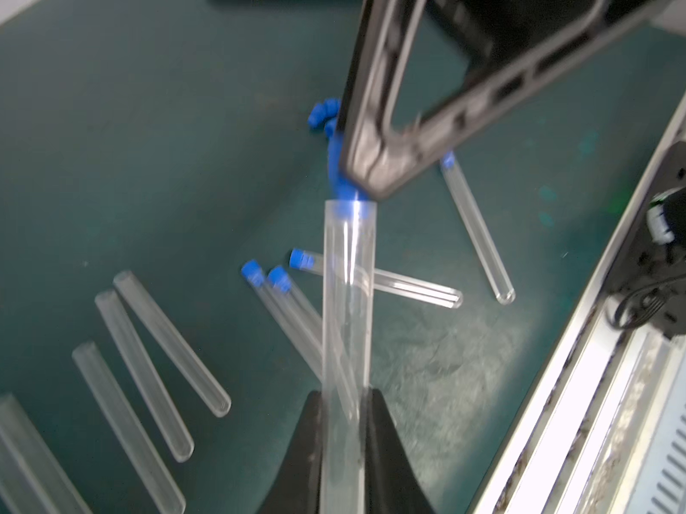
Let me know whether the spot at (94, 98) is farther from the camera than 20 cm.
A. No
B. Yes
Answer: B.
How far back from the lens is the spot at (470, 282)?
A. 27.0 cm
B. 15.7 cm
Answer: A.
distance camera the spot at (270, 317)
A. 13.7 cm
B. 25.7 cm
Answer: B.
